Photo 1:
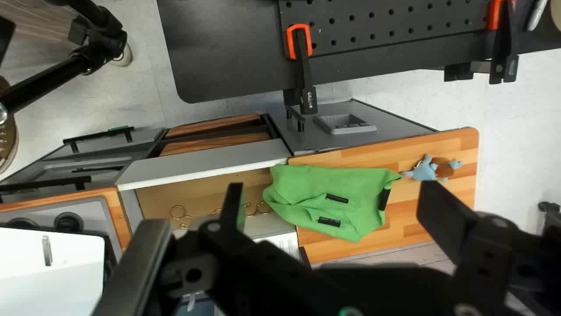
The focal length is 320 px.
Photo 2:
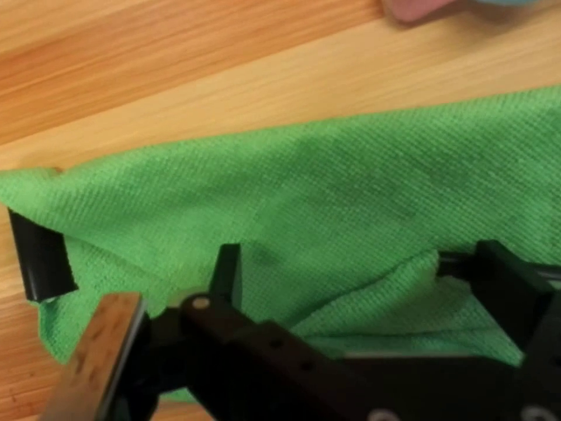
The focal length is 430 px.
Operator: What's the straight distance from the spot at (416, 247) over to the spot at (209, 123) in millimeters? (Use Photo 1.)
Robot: 737 millimetres
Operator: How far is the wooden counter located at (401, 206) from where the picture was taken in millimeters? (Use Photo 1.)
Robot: 727 millimetres
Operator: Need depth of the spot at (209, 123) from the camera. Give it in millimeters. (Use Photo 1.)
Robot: 1098 millimetres
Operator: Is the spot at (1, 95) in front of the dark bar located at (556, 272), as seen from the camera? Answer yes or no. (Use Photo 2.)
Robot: no
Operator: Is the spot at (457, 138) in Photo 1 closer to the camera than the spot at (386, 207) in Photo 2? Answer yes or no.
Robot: no
